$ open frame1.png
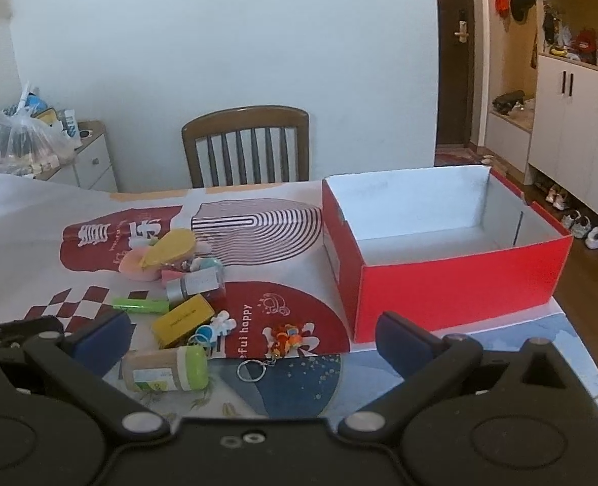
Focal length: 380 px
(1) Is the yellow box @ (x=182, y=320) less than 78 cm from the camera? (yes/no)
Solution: Yes
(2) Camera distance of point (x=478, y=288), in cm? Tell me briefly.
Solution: Depth: 37.6 cm.
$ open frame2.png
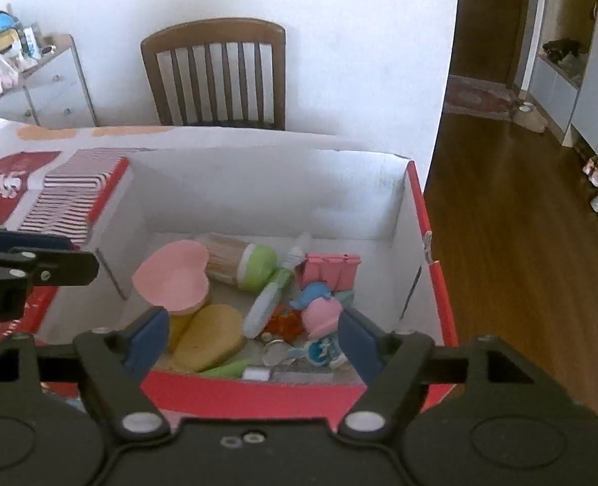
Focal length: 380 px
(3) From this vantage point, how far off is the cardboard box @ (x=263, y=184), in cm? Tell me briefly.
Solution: About 35.8 cm from the camera.
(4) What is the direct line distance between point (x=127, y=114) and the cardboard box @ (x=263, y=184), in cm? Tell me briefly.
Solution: About 116.2 cm.
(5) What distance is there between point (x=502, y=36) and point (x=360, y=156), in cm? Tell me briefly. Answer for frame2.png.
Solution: Around 279.1 cm, point to point.
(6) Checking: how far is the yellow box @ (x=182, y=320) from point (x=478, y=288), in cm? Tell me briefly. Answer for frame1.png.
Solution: Just about 32.5 cm.
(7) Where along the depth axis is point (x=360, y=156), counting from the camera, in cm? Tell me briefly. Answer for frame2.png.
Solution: About 33.1 cm.
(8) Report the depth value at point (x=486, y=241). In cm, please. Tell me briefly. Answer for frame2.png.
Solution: Depth: 144.6 cm.
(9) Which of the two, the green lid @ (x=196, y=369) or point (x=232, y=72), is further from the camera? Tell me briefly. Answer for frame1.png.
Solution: Farther: point (x=232, y=72)
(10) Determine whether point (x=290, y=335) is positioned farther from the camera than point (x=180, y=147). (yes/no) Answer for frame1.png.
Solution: No
